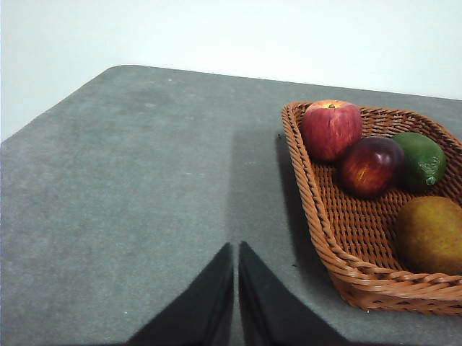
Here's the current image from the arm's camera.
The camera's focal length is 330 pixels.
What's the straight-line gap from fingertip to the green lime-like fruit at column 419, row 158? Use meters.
It measures 0.289 meters.
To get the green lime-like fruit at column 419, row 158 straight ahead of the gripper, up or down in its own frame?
It's down in the gripper's frame.
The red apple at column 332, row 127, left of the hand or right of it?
Hmm, right.
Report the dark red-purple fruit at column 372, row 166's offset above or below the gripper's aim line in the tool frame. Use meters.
Move 0.034 meters down.
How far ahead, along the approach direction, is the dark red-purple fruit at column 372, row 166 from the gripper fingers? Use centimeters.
About 19.4 centimeters, forward only.
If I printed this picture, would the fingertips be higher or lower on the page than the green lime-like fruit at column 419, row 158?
In the picture, the fingertips appear lower than the green lime-like fruit at column 419, row 158.
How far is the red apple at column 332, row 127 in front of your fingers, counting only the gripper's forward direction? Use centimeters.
About 25.1 centimeters along the axis.
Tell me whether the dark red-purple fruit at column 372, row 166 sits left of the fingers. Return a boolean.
false
